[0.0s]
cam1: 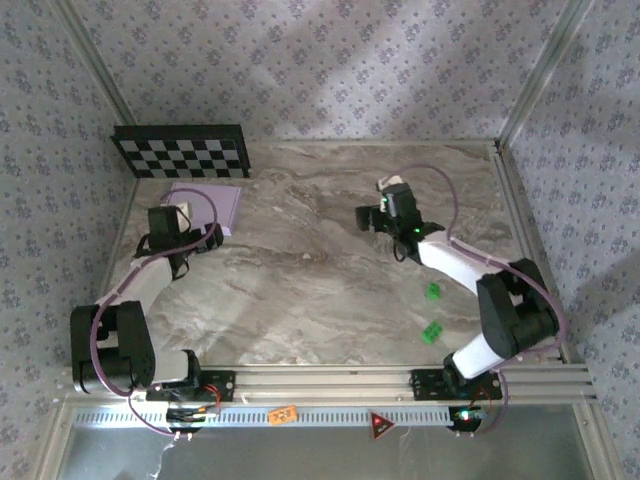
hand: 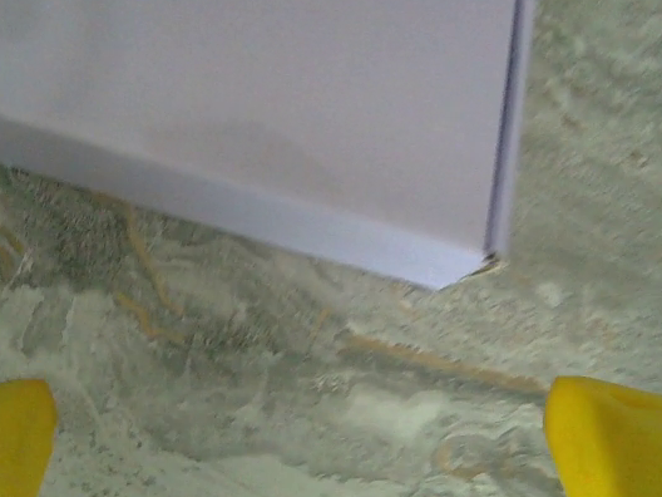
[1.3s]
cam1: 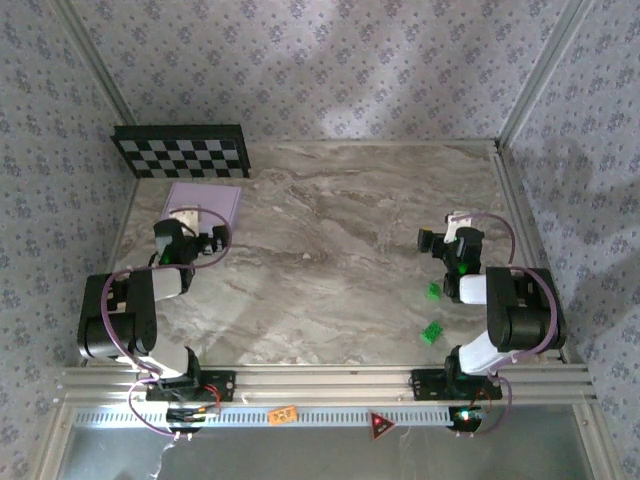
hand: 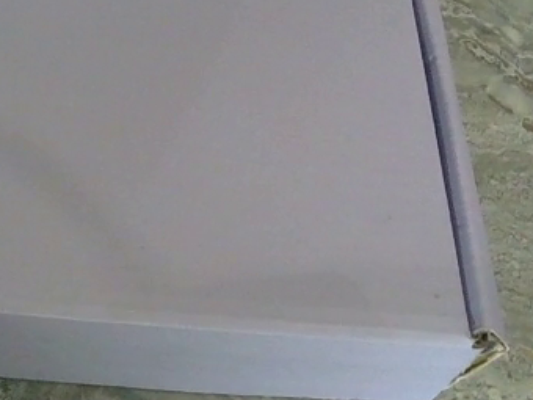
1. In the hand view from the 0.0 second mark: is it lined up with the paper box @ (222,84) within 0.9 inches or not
Nope.
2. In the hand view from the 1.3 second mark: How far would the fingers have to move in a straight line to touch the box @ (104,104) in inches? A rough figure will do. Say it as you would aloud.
Three inches.
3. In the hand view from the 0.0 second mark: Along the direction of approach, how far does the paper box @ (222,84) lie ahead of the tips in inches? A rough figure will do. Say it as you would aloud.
Three inches.
